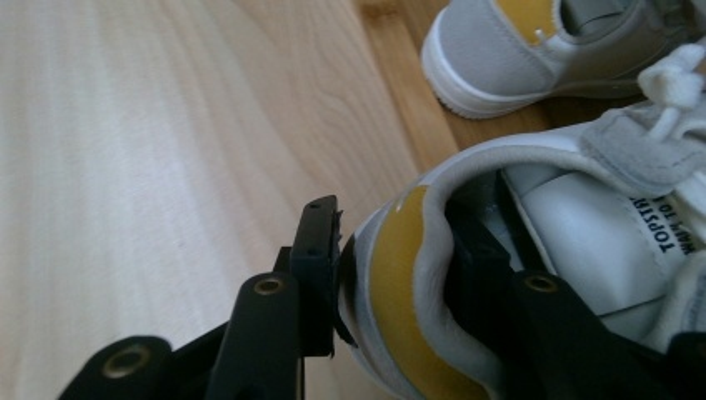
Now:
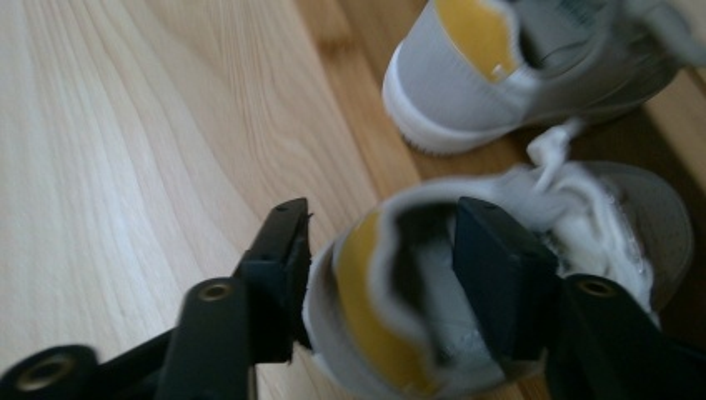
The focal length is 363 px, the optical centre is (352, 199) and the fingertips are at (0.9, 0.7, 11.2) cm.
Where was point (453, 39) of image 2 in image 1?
[498, 2]
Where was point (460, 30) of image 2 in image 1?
out of view
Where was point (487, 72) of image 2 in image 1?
[528, 35]
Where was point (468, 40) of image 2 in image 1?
[513, 3]
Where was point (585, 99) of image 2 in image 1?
[616, 69]
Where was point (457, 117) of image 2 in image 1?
[493, 80]
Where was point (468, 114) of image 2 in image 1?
[505, 77]
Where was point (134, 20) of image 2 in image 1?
out of view
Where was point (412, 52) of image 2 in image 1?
[455, 16]
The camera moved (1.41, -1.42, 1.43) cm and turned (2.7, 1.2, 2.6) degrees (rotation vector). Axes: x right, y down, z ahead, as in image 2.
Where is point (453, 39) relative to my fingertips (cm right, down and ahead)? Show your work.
Match in image 1: (498, 2)
Lens distortion: small
Corrected for the turn = (498, 2) rotated by (-2.7, -1.2, -2.6) degrees = (477, 19)
Shift in x = 477 - 453 = 24 px
Pixels from centre = 477 - 352 = 125 px
Depth = (focal length × move right - pixels from centre × move ahead) / shift = (363 × 1.41 - 125 × 1.43) / 24 = (511.83 - 178.75) / 24 = 333.08 / 24 = 13.9 cm
Right of the camera = (x - centre x) × depth / focal length = (453 - 352) × 13.9 / 363 = 3.9 cm
Down from the camera = (y - centre y) × depth / focal length = (39 - 199) × 13.9 / 363 = -6.1 cm
Offset = (right, down, depth) - fingertips = (3.9, -6.1, 13.9) - (0.9, 0.7, 11.2) = (3.0, -6.8, 2.7) cm
Would the fingertips close on that exact spot? no
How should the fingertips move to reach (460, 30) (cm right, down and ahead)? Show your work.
Match in image 1: out of view, so can't triangulate
Depth by eye ≈ 12.8 cm
Right of the camera = (x - centre x) × depth / focal length = (460 - 352) × 12.8 / 363 = 3.8 cm
Down from the camera = (y - centre y) × depth / focal length = (30 - 199) × 12.8 / 363 = -6.0 cm
Offset = (right, down, depth) - fingertips = (3.8, -6.0, 12.8) - (0.9, 0.7, 11.2) = (2.9, -6.7, 1.6) cm
Would the fingertips close on that exact spot? no
